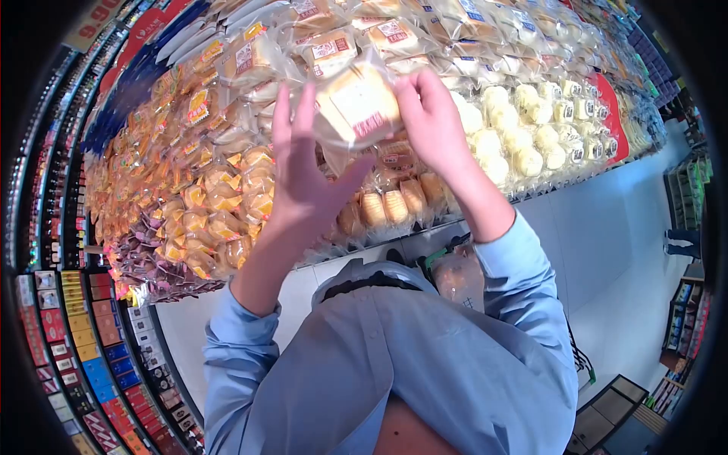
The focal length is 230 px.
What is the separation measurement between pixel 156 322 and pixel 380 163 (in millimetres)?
3415

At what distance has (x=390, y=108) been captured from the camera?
220mm

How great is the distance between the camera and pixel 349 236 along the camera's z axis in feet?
1.494

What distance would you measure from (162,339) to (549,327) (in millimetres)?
3648

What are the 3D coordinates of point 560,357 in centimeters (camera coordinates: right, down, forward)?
(24.1, 14.7, 17.6)

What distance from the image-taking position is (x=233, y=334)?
0.895ft

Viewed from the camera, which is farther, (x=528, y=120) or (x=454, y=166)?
(x=528, y=120)

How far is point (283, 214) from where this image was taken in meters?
0.240

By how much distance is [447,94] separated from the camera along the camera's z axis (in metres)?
0.203

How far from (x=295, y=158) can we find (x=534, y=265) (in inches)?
13.32

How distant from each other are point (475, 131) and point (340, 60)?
298 millimetres

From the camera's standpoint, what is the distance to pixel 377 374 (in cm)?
23.0

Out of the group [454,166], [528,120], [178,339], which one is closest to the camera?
[454,166]

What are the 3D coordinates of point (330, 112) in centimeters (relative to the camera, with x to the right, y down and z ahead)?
(-3.2, -12.7, 21.5)

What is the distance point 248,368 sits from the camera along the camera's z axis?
0.856 ft

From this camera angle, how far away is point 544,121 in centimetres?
35.9

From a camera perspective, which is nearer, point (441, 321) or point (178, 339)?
point (441, 321)

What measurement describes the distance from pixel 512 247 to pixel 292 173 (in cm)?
28.2

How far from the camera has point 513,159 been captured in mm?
383

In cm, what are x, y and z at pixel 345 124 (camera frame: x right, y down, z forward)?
(-1.7, -11.5, 22.1)

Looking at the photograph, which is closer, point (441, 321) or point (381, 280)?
point (441, 321)

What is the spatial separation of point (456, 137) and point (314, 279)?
1.431 metres

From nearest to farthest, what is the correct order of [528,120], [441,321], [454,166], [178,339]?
[454,166] → [441,321] → [528,120] → [178,339]
